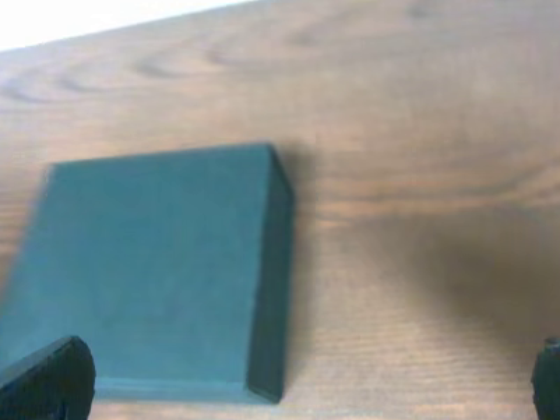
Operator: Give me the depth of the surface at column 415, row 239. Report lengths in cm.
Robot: 37 cm
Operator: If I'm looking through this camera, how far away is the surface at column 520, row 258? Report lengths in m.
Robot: 0.34 m
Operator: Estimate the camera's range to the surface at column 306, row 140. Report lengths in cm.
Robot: 45 cm
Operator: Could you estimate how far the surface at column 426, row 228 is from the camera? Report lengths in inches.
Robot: 15 in
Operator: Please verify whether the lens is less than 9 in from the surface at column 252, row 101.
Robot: no
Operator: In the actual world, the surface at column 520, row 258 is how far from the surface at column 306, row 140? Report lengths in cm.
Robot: 22 cm
